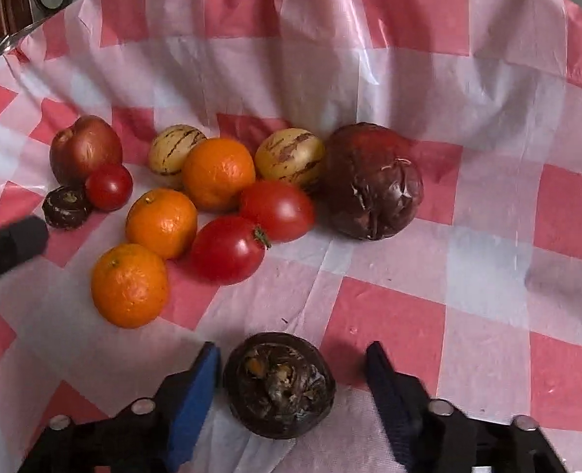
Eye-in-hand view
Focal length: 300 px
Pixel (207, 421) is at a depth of 4 inches.
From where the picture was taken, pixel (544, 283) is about 5 inches away.
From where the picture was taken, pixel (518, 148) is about 5 inches away.
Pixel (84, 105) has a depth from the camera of 9 inches.
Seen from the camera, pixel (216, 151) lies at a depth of 6 inches.
